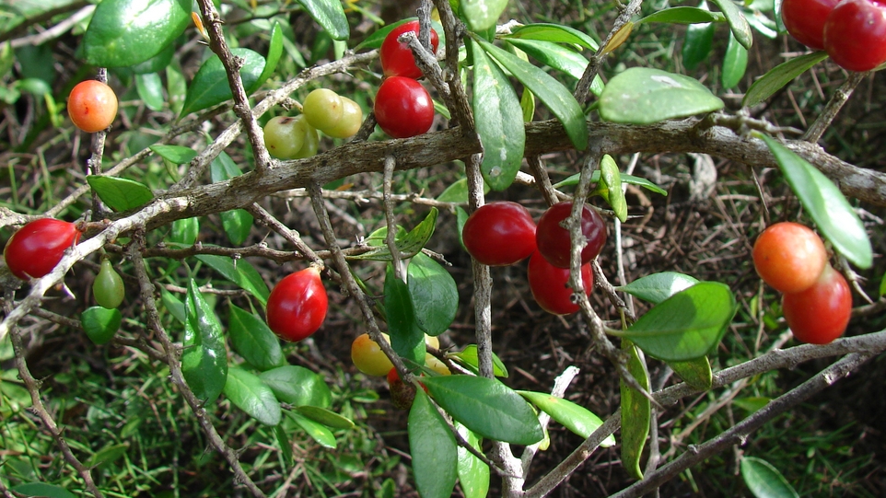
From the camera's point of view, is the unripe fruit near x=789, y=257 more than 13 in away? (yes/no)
no

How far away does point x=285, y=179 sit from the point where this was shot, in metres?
I'd say 0.166 m.

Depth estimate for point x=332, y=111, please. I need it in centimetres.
Its depth is about 17.9 cm.

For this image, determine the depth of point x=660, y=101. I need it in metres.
Depth: 0.122 m.

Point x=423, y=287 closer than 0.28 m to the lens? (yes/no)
yes

